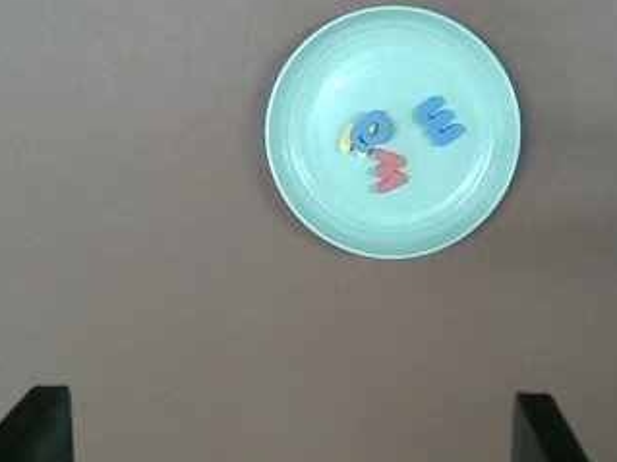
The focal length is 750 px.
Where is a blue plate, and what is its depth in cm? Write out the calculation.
Position in the image: (405, 72)
Edges: (265, 132), (519, 132)
Size in the image = 519 - 265 = 254 px
Actual size: about 19.9 cm
Depth = focal length * actual size / size in the image = 750 * 19.9 / 254 = 58.8 cm
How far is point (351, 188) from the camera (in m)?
0.612
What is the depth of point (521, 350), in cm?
63.0
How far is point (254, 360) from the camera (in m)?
0.637
